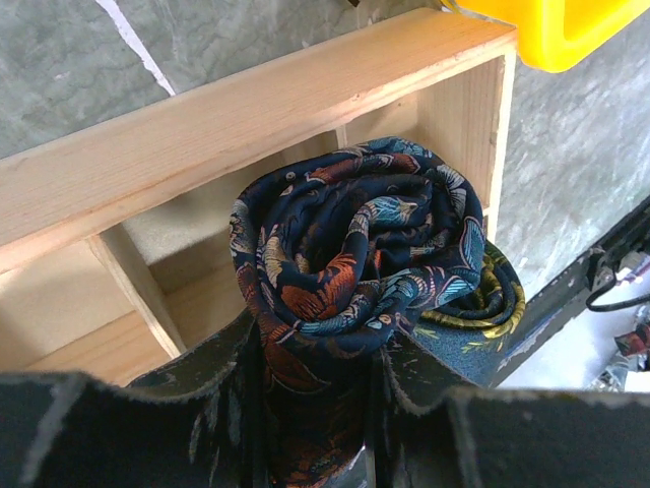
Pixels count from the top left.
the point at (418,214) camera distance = 12.5 centimeters
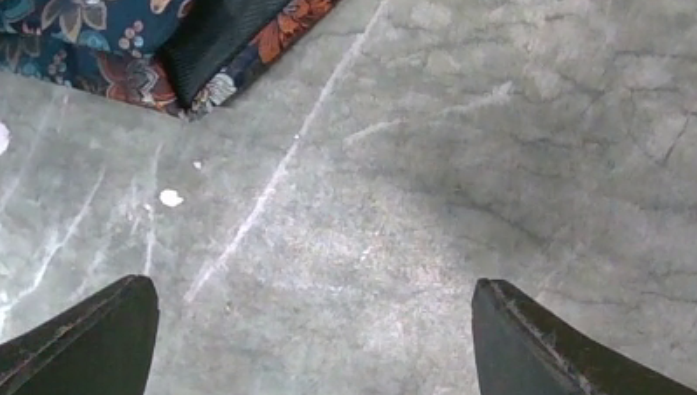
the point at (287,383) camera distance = 22.4 centimeters
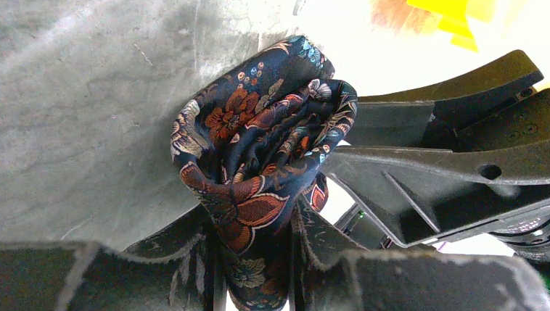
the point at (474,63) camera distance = 63.5 centimeters
